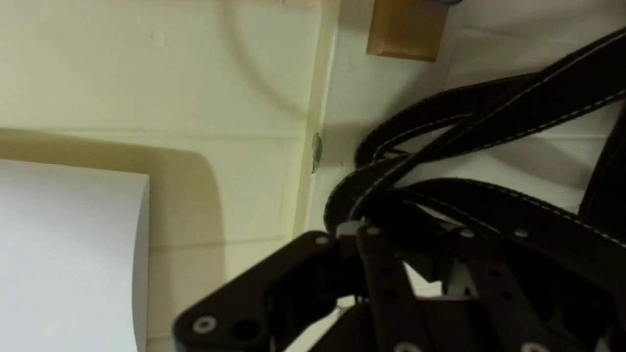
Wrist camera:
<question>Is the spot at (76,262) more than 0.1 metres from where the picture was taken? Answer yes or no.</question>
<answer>Yes</answer>
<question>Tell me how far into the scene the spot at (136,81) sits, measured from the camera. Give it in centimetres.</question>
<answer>About 20.0 centimetres</answer>
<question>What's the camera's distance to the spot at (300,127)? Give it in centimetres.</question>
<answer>About 24.7 centimetres</answer>
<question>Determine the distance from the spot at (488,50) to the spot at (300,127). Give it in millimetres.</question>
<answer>About 164 millimetres</answer>
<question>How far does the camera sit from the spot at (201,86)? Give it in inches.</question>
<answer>About 8.4 inches</answer>
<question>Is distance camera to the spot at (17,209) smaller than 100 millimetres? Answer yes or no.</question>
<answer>No</answer>
